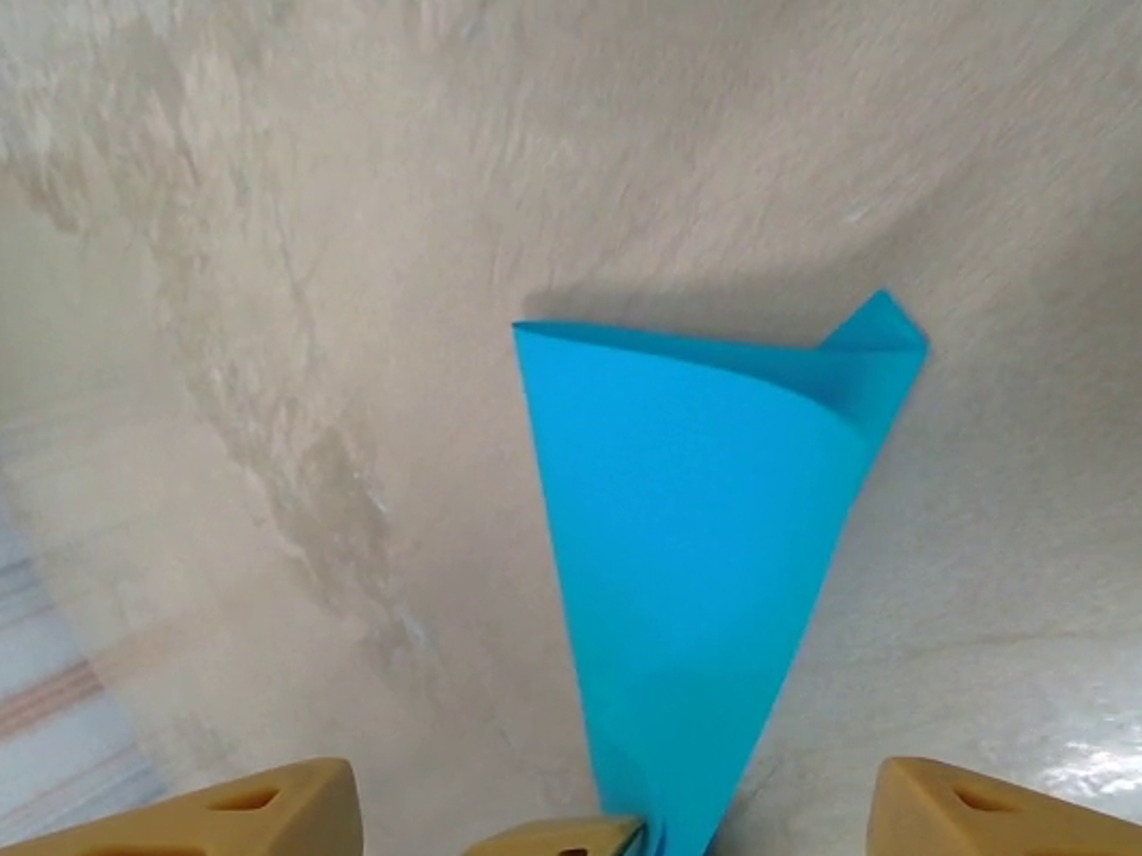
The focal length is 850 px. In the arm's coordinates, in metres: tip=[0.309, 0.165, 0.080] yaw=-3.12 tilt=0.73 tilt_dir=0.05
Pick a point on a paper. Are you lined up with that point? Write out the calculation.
Paper: pixel (691, 521)
Spot straight below the gripper: (900, 551)
Gap right in the picture ≈ -0.039 m
Gap up in the picture ≈ -0.007 m (measured parallel to the ground, though from here the point appears above the landing spot)
Picture right, in the arm's axes = (cos(yaw), sin(yaw)) = (cos(-3.12), sin(-3.12)) = (-1.000, -0.022)
Picture up, in the arm's axes = (-sin(yaw), cos(yaw)) = (0.022, -1.000)
Move = gap right × picture right + gap up × picture up = -0.039 × (-1.000, -0.022) + (-0.007) × (0.022, -1.000) = (0.039, 0.008) m
Goal = tip + move = (0.309, 0.165) + (0.039, 0.008) = (0.348, 0.173) m
Distance to move = √(0.039² + 0.008²) = 0.040 m
Lined up (within 0.02 m)? 0.040 ≥ 0.02, so no
